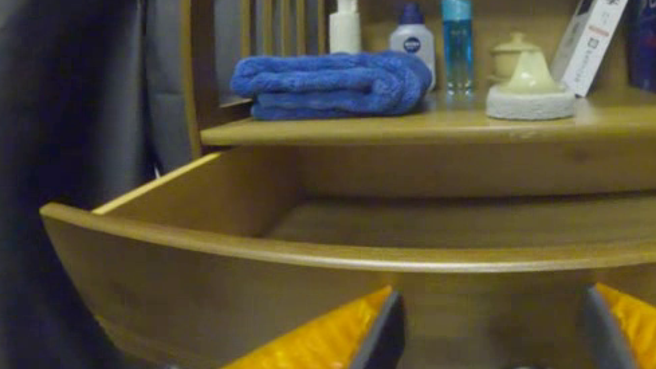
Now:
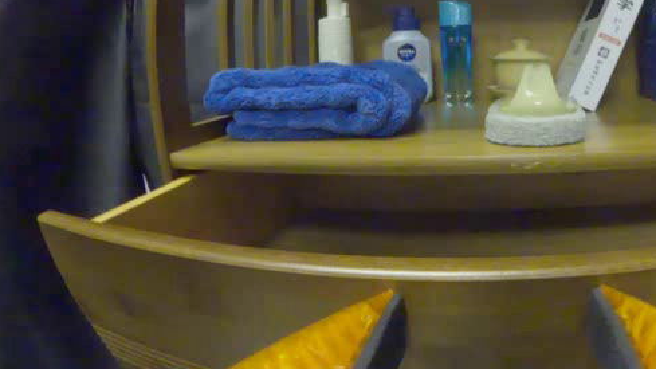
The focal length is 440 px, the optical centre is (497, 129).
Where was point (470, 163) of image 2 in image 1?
[472, 133]
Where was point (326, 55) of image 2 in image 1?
[337, 47]
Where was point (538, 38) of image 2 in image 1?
[533, 31]
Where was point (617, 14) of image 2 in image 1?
[605, 8]
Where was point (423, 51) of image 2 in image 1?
[427, 44]
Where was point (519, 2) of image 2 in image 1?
out of view
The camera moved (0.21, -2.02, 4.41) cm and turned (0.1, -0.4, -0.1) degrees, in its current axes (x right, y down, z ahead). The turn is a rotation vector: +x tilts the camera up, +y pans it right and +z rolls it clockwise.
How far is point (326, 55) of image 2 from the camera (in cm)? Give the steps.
In image 1: (337, 47)
Lens distortion: too large to triangulate
Depth ≈ 52.2 cm
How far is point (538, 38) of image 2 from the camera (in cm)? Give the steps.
In image 1: (533, 31)
Lens distortion: too large to triangulate
Depth ≈ 60.9 cm
